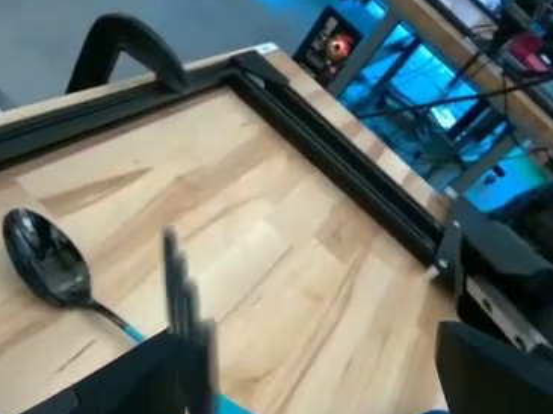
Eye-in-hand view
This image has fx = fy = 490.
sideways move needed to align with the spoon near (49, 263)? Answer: Estimate: 13.6 cm left.
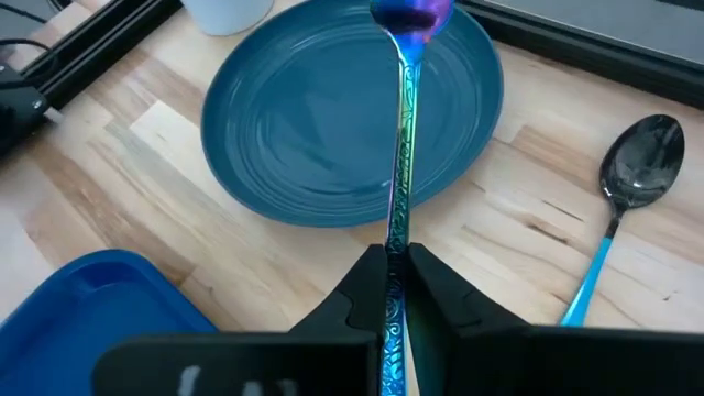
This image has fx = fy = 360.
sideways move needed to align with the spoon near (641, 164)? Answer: Estimate: 17.6 cm right.
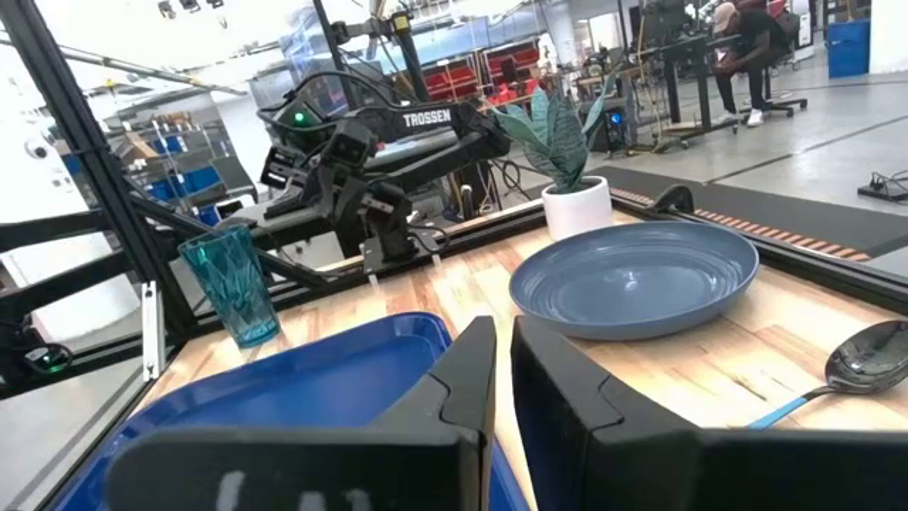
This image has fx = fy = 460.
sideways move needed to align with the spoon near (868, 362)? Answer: Estimate: 26.0 cm right.
